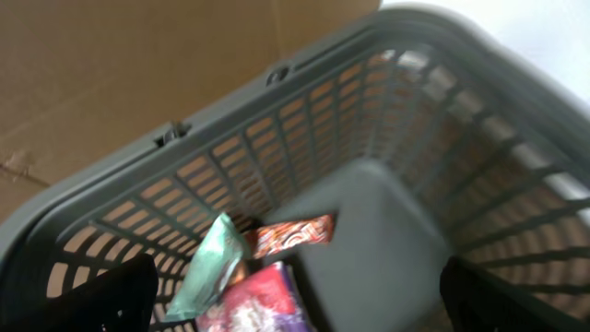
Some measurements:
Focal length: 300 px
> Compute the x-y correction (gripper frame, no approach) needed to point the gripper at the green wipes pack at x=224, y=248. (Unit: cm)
left 9cm; down 18cm
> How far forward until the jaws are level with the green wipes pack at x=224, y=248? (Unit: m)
approx. 0.21m
